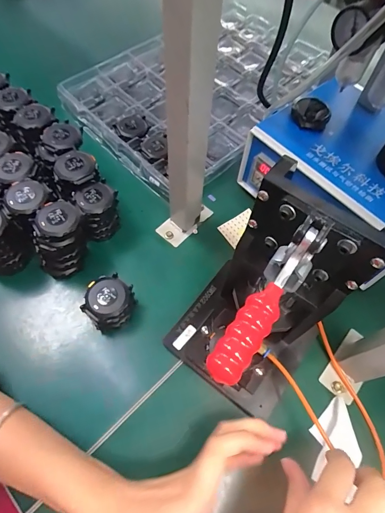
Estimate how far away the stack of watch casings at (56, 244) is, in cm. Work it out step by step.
Opposite edges: (60, 199), (60, 279)
True size ~ 9.5 cm
Apparent size = 279 - 199 = 80 px
Focal length ~ 320 px
Distance = focal length * true size / apparent size = 320 * 9.5 / 80 = 38.0 cm
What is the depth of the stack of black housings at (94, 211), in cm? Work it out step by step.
Opposite edges: (88, 186), (111, 237)
True size ~ 7.2 cm
Apparent size = sqrt((111 - 88)**2 + (237 - 186)**2) = 56 px
Distance = focal length * true size / apparent size = 320 * 7.2 / 56 = 41.1 cm
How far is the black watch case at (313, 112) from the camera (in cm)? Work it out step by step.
Opposite edges: (290, 114), (331, 114)
True size ~ 5.1 cm
Apparent size = 331 - 290 = 41 px
Distance = focal length * true size / apparent size = 320 * 5.1 / 41 = 39.8 cm
